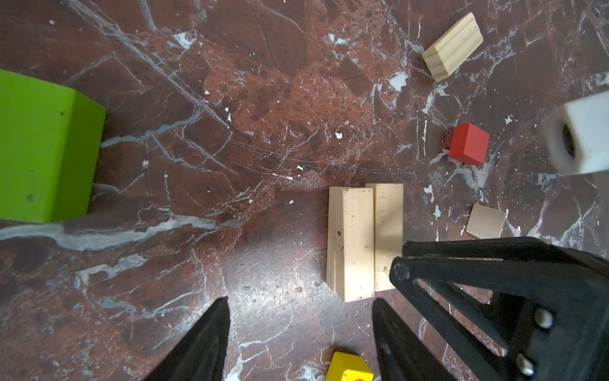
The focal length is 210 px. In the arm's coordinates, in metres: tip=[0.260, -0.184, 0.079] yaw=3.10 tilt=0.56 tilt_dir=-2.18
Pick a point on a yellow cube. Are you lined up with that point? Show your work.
Yellow cube: at (350, 368)
Spot straight below the gripper: (270, 262)
Error right in the picture ≈ 0.059 m
Error up in the picture ≈ -0.079 m
Picture right, in the arm's axes = (cos(yaw), sin(yaw)) = (cos(3.10), sin(3.10)) = (-0.999, 0.042)
Picture up, in the arm's axes = (-sin(yaw), cos(yaw)) = (-0.042, -0.999)
Move = error right · picture right + error up · picture up = 0.059 · (-0.999, 0.042) + (-0.079) · (-0.042, -0.999) = (-0.056, 0.081) m
Goal = tip + move = (0.260, -0.184) + (-0.056, 0.081) = (0.204, -0.103) m
Distance to move = √((-0.056)² + 0.081²) = 0.098 m
Lined up (within 0.02 m)? 0.098 ≥ 0.02, so no
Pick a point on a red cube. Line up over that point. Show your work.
Red cube: at (470, 139)
Spot straight below the gripper: (270, 262)
Error right in the picture ≈ 0.189 m
Error up in the picture ≈ 0.096 m
Picture right, in the arm's axes = (cos(yaw), sin(yaw)) = (cos(3.10), sin(3.10)) = (-0.999, 0.042)
Picture up, in the arm's axes = (-sin(yaw), cos(yaw)) = (-0.042, -0.999)
Move = error right · picture right + error up · picture up = 0.189 · (-0.999, 0.042) + 0.096 · (-0.042, -0.999) = (-0.193, -0.088) m
Goal = tip + move = (0.260, -0.184) + (-0.193, -0.088) = (0.067, -0.272) m
Distance to move = √((-0.193)² + (-0.088)²) = 0.212 m
Lined up before moving (within 0.02 m)? 0.212 ≥ 0.02, so no
